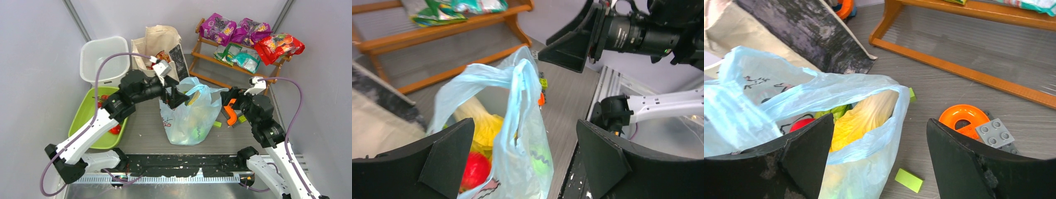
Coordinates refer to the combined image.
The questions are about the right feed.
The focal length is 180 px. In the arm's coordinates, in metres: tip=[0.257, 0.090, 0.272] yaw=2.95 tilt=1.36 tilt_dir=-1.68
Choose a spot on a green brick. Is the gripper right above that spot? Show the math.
Green brick: pixel (908, 180)
Going straight down, the gripper lands at: (922, 162)
Error right in the image ≈ -0.026 m
Error up in the image ≈ -0.036 m
Image right, in the arm's axes = (cos(yaw), sin(yaw)) = (cos(2.95), sin(2.95)) = (-0.982, 0.190)
Image up, in the arm's axes = (-sin(yaw), cos(yaw)) = (-0.190, -0.982)
Move = error right × image right + error up × image up = -0.026 × (-0.982, 0.190) + (-0.036) × (-0.190, -0.982) = (0.032, 0.030) m
Target = tip + move = (0.257, 0.090) + (0.032, 0.030) = (0.289, 0.120) m
Length of the move = √(0.032² + 0.030²) = 0.044 m
Lined up (within 0.02 m)? 0.044 ≥ 0.02, so no
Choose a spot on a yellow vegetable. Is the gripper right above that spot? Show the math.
Yellow vegetable: pixel (866, 118)
Going straight down, the gripper lands at: (922, 162)
Error right in the image ≈ -0.094 m
Error up in the image ≈ 0.079 m
Image right, in the arm's axes = (cos(yaw), sin(yaw)) = (cos(2.95), sin(2.95)) = (-0.982, 0.190)
Image up, in the arm's axes = (-sin(yaw), cos(yaw)) = (-0.190, -0.982)
Move = error right × image right + error up × image up = -0.094 × (-0.982, 0.190) + 0.079 × (-0.190, -0.982) = (0.077, -0.095) m
Target = tip + move = (0.257, 0.090) + (0.077, -0.095) = (0.334, -0.005) m
Length of the move = √(0.077² + (-0.095)²) = 0.122 m
Lined up (within 0.02 m)? 0.122 ≥ 0.02, so no
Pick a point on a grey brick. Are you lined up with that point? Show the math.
Grey brick: pixel (994, 132)
Going straight down, the gripper lands at: (922, 162)
Error right in the image ≈ 0.111 m
Error up in the image ≈ 0.012 m
Image right, in the arm's axes = (cos(yaw), sin(yaw)) = (cos(2.95), sin(2.95)) = (-0.982, 0.190)
Image up, in the arm's axes = (-sin(yaw), cos(yaw)) = (-0.190, -0.982)
Move = error right × image right + error up × image up = 0.111 × (-0.982, 0.190) + 0.012 × (-0.190, -0.982) = (-0.111, 0.009) m
Target = tip + move = (0.257, 0.090) + (-0.111, 0.009) = (0.146, 0.099) m
Length of the move = √((-0.111)² + 0.009²) = 0.111 m
Lined up (within 0.02 m)? 0.111 ≥ 0.02, so no
